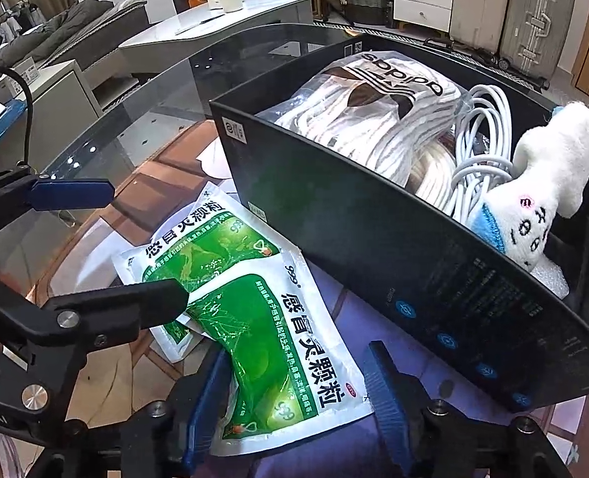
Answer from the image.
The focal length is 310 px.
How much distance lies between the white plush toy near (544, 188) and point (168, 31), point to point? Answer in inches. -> 46.8 in
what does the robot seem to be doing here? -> picking up a medicine packet
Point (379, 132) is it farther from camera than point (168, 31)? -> no
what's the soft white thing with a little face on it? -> a plush toy
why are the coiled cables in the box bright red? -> they're not red, they're white
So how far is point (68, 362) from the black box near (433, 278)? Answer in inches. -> 4.4 in
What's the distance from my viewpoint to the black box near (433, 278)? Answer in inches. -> 3.5 in
